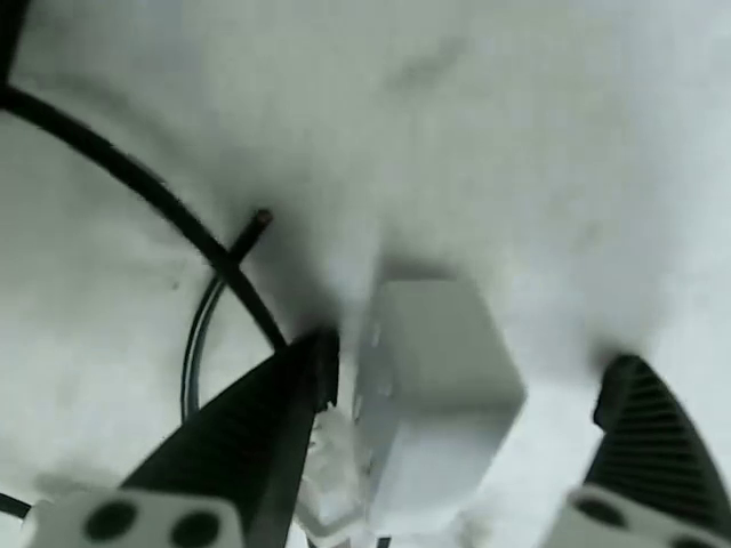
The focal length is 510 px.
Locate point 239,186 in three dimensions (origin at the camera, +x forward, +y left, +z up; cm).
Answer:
(10.6, 2.8, 1.8)

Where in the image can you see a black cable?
[149, 183]

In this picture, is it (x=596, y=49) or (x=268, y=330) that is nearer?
(x=596, y=49)

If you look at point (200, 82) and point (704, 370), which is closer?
point (200, 82)

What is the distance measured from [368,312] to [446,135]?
47 mm

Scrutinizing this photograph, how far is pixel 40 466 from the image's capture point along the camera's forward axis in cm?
17.1

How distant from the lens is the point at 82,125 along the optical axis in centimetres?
9.7

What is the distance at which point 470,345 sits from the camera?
10.6 cm

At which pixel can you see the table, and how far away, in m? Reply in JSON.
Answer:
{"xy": [548, 137], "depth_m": 0.097}

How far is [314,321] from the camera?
12.6 centimetres

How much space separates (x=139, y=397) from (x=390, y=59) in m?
0.12

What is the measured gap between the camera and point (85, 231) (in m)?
0.12

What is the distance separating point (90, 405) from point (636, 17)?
0.16 metres

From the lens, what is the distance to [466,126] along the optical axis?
96 millimetres

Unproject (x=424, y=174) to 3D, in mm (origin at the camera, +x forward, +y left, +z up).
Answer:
(102, -10, 20)

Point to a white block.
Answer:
[428,388]

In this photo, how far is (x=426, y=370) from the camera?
0.10 meters

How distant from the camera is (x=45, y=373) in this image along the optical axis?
146mm
